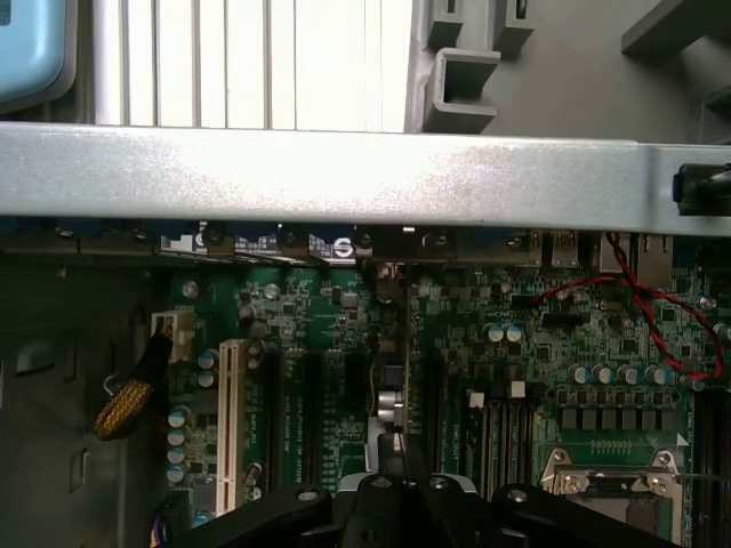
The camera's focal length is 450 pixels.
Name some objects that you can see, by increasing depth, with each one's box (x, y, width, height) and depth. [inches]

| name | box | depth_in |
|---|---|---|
| silver metal bar | [0, 123, 731, 113] | 3.1 |
| blue plastic object | [0, 0, 78, 113] | 8.2 |
| white PCI slot | [216, 339, 30, 177] | 8.7 |
| cylindrical capacitor | [167, 427, 23, 19] | 8.8 |
| cylindrical capacitor | [167, 446, 19, 19] | 8.8 |
| cylindrical capacitor | [168, 405, 23, 23] | 8.8 |
| cylindrical capacitor | [166, 464, 22, 19] | 8.8 |
| cylindrical capacitor | [198, 349, 21, 21] | 8.9 |
| cylindrical capacitor | [196, 370, 19, 18] | 8.9 |
| cylindrical capacitor | [504, 324, 19, 18] | 8.9 |
| cylindrical capacitor | [482, 323, 23, 19] | 8.9 |
| cylindrical capacitor | [618, 365, 20, 20] | 9.0 |
| gray plastic bracket | [423, 48, 77, 87] | 9.0 |
| cylindrical capacitor | [592, 365, 20, 20] | 9.0 |
| cylindrical capacitor | [680, 376, 26, 16] | 9.0 |
| cylindrical capacitor | [644, 365, 22, 21] | 9.1 |
| cylindrical capacitor | [568, 364, 20, 21] | 9.1 |
| black memory slot | [303, 352, 21, 132] | 9.1 |
| green motherboard | [168, 266, 547, 280] | 9.2 |

